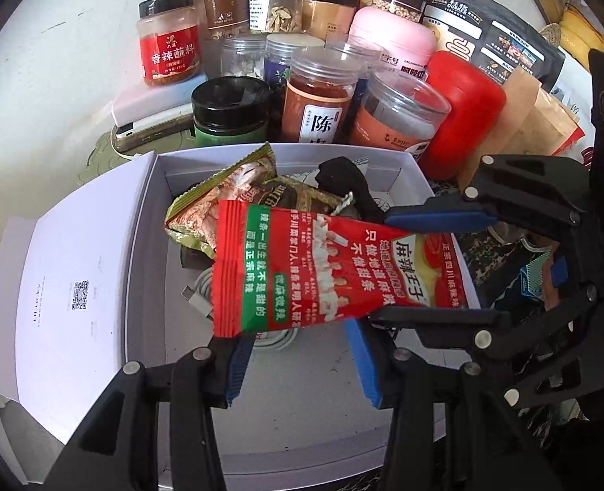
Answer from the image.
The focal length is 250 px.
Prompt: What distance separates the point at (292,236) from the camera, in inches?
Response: ~3.8 in

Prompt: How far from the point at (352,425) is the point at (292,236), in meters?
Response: ~0.172 m

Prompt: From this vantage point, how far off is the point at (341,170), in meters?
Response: ~0.184 m

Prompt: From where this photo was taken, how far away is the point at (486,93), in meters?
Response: ~0.181 m

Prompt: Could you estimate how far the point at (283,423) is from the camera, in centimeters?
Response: ~15.6 cm

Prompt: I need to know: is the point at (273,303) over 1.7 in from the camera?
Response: yep

